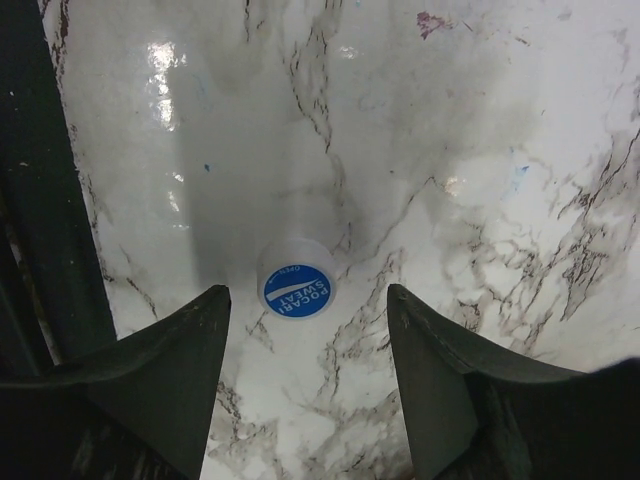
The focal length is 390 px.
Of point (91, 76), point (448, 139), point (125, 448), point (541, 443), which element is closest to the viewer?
point (541, 443)

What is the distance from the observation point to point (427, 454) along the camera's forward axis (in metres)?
0.092

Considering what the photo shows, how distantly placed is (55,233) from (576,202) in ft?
0.657

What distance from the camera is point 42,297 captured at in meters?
0.157

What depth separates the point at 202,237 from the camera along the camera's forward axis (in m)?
0.145

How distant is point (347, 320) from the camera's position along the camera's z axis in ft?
0.573

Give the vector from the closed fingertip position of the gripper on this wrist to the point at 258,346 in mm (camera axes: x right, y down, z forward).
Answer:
(-23, 27, 28)

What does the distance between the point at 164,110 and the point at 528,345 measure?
7.70 inches

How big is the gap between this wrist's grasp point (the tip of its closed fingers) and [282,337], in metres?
0.037

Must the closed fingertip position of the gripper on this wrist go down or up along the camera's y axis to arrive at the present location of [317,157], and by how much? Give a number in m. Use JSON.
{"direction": "up", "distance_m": 0.048}

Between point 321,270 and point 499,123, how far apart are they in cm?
8.0

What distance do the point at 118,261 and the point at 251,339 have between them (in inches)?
2.51

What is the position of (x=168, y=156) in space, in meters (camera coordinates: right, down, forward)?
(-0.051, -0.028, 0.128)

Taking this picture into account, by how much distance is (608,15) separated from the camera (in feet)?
0.396

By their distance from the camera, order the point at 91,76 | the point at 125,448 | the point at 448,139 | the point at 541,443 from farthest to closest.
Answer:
the point at 448,139 > the point at 91,76 > the point at 125,448 > the point at 541,443

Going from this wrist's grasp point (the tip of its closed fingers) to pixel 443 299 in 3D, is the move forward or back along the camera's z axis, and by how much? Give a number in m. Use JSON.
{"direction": "forward", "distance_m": 0.026}

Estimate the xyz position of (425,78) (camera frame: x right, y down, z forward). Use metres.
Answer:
(0.033, -0.052, 0.124)

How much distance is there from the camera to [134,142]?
125 millimetres

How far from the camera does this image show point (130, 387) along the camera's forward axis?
74 millimetres

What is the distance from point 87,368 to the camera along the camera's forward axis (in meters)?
0.076

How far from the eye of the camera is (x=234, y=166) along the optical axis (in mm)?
132

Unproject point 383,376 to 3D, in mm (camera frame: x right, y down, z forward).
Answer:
(31, 68, 197)

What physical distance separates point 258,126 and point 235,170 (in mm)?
17

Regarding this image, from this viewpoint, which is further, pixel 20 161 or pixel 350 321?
pixel 350 321

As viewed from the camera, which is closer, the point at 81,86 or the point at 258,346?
the point at 81,86
